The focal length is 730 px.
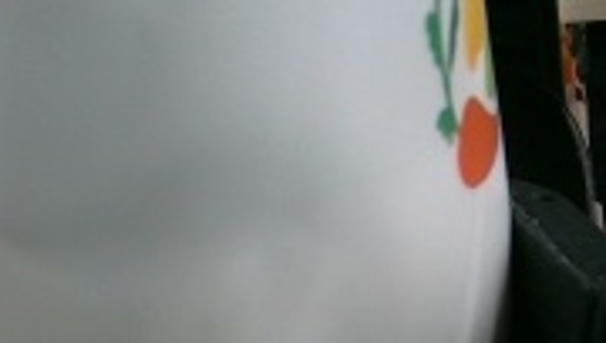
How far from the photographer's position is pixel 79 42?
50 mm

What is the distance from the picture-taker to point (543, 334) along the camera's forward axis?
86mm

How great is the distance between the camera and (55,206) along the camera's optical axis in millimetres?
49

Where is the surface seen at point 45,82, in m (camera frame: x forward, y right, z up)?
(0.048, -0.017, 0.006)

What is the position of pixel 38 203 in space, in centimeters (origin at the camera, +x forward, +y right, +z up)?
(4.9, -1.8, -0.2)

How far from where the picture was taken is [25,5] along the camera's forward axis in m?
0.047

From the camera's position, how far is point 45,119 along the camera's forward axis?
4.9 cm

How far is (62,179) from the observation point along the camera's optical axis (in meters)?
0.050

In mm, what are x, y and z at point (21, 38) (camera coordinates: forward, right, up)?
(47, -18, 9)

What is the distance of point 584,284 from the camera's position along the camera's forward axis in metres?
0.078

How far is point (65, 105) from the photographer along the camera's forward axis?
0.162ft

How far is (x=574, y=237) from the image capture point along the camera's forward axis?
8.9 centimetres
